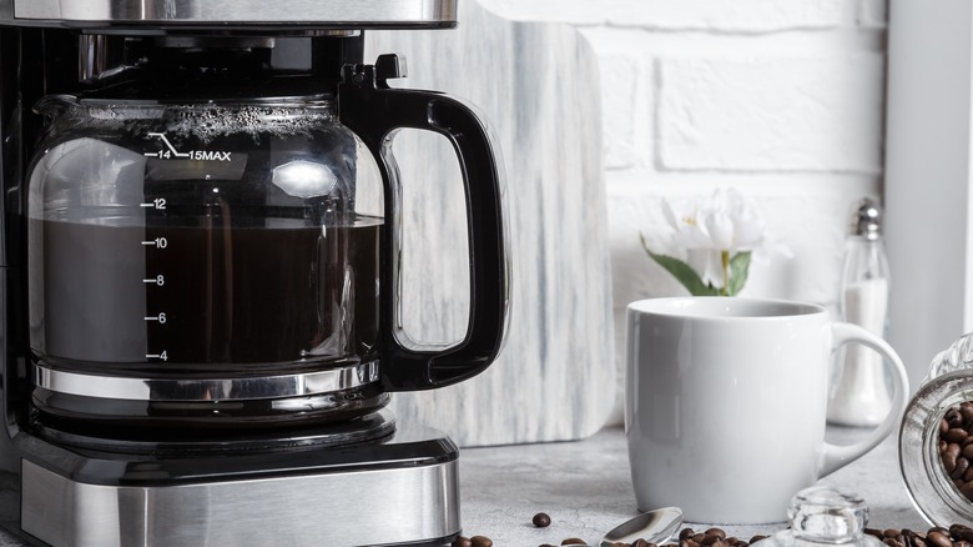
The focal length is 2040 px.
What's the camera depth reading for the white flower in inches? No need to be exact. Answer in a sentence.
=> The white flower lies at roughly 40 inches from the camera.
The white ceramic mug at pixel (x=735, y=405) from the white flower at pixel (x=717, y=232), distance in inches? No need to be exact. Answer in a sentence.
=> The distance from the white ceramic mug at pixel (x=735, y=405) to the white flower at pixel (x=717, y=232) is 7 inches.
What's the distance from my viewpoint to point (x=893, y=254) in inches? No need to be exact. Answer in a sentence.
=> Judging by eye, point (x=893, y=254) is 43 inches from the camera.
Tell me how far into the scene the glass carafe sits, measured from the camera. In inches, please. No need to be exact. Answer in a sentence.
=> The glass carafe has a depth from the camera of 31 inches.
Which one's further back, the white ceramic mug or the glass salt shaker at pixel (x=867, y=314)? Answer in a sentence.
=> In this photo, of the white ceramic mug and the glass salt shaker at pixel (x=867, y=314), the more distant one is the glass salt shaker.
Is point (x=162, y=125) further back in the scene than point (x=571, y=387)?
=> No
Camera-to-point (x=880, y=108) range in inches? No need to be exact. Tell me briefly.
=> Point (x=880, y=108) sits 43 inches from the camera.
